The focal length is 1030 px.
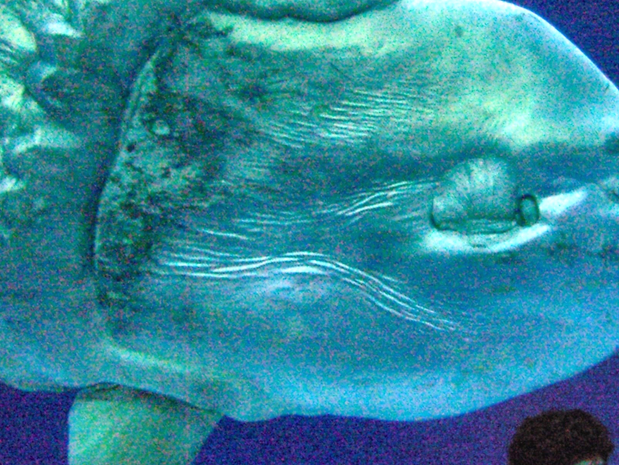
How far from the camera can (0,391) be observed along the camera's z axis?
2.78m

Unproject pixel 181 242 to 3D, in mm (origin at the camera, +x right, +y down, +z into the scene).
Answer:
(-172, 13, 1454)

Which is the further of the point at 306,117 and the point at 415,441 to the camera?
the point at 415,441

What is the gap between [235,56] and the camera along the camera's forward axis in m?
1.42

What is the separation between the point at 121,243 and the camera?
148 centimetres

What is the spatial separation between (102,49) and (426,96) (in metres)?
0.43

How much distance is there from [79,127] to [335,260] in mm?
391

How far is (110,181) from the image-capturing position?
147 centimetres

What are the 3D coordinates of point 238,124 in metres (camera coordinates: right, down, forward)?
(-0.09, -0.15, 1.42)

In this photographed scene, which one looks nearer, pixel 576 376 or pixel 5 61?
pixel 5 61

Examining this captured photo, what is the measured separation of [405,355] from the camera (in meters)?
1.38

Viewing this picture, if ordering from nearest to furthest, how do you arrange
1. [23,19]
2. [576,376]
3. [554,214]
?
[554,214] → [23,19] → [576,376]

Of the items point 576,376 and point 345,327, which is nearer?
point 345,327

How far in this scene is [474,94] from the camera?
1353 mm

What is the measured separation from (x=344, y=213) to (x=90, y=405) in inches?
23.6

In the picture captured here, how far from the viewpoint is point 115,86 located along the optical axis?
144 centimetres

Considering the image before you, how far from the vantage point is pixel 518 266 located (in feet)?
4.21

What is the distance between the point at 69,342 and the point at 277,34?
0.56m

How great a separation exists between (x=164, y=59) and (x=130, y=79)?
5 centimetres

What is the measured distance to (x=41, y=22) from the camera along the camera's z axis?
146 cm

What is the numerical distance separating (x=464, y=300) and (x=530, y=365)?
15cm

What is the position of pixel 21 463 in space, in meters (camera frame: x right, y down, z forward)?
(-0.73, 0.59, 2.79)

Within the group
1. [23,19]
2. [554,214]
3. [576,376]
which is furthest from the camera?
[576,376]
